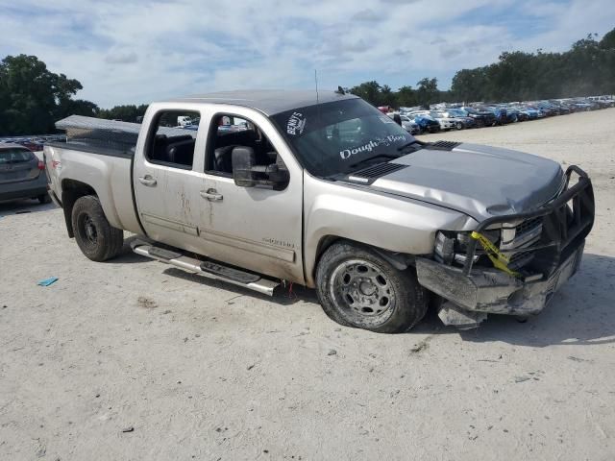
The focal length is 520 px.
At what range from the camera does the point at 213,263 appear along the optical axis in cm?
512

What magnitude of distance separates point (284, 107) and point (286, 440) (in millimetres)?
2788

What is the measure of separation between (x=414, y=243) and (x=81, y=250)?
15.7 feet

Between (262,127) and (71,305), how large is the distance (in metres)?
2.66

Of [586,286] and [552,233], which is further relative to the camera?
[586,286]

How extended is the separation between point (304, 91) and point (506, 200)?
8.54ft

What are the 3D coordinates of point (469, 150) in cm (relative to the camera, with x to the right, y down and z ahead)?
(151, -75, 484)

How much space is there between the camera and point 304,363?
12.3 ft

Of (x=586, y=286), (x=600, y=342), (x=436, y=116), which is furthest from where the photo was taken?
(x=436, y=116)

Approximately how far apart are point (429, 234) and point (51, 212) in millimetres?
8605

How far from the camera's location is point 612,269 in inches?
197

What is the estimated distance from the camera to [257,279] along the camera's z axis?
15.3 ft

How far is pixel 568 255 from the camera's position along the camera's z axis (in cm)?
390

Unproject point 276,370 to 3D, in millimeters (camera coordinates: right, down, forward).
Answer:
(-223, 999, 3699)

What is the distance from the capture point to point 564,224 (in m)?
3.81

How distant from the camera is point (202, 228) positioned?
4875mm

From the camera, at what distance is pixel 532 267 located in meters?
3.72

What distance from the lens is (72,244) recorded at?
7398mm

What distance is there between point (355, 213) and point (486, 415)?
1584 millimetres

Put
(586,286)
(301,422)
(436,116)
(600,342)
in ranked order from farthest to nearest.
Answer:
(436,116) > (586,286) > (600,342) > (301,422)

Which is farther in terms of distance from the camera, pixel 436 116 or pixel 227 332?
pixel 436 116

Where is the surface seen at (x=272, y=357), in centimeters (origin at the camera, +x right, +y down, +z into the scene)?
(-26, 95, 388)

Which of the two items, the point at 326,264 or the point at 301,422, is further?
the point at 326,264
